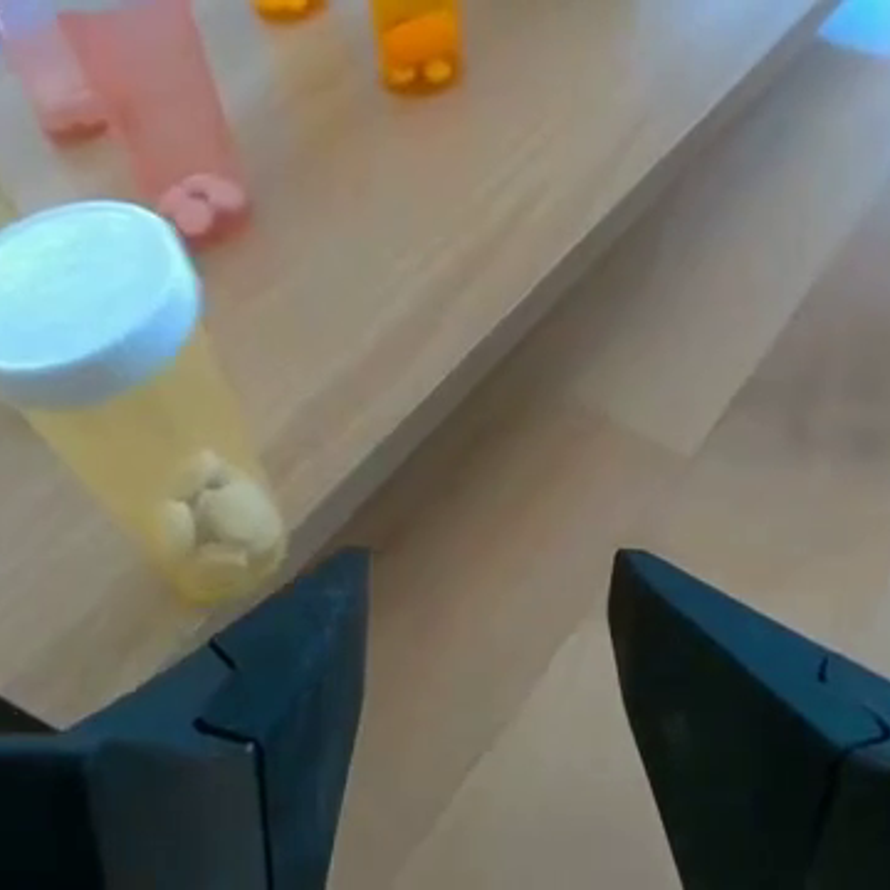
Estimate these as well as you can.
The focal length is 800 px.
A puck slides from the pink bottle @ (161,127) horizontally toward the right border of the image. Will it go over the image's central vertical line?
Yes.
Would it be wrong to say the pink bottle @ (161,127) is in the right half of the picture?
Yes.
